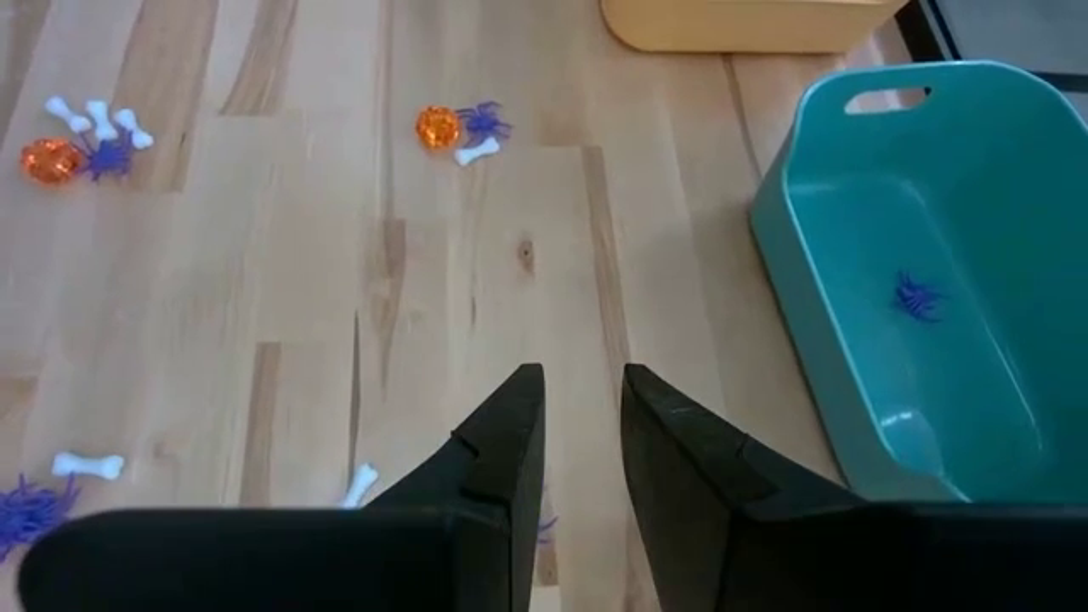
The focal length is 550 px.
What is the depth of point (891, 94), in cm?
28.1
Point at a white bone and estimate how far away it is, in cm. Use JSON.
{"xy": [70, 464], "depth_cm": 22.1}
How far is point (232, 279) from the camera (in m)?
0.260
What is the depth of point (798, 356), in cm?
28.0
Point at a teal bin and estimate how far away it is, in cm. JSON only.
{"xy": [920, 213], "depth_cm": 31.7}
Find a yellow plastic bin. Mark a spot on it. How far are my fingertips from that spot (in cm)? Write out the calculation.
Where the fingertips would meet: at (591, 398), depth ≈ 10.9 cm
Yellow plastic bin: at (760, 26), depth ≈ 32.3 cm
Ahead = object depth - fingertip depth = 32.3 - 10.9 = 21.4 cm
Right of the fingertips ≈ 12.1 cm
Down from the fingertips ≈ -18.3 cm
Straight-line distance = sqrt(ahead^2 + right^2 + down^2) = sqrt(21.4^2 + 12.1^2 + (-18.3)^2) = 30.6 cm
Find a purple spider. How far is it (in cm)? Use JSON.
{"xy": [481, 121], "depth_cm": 31.0}
